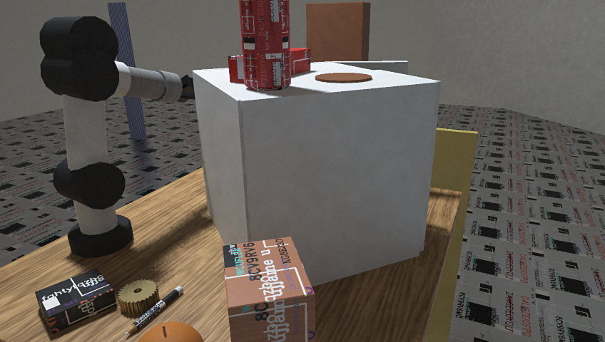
The camera's distance to point (356, 78) comes out to 23.8 inches.
Comparing how far point (433, 217) and the coaster at pixel (343, 78) are from the camera, the farther is point (433, 217).
Point (153, 92) is more remote from the camera than the marker at pixel (155, 310) by 7.3 inches.
Going straight from the coaster at pixel (343, 78) to the marker at pixel (155, 310) covers 17.0 inches.
From where the picture was taken, the box at pixel (75, 300) is about 21.7 inches away.
In the depth comparison of point (513, 328) and point (300, 107), the closer one is point (300, 107).
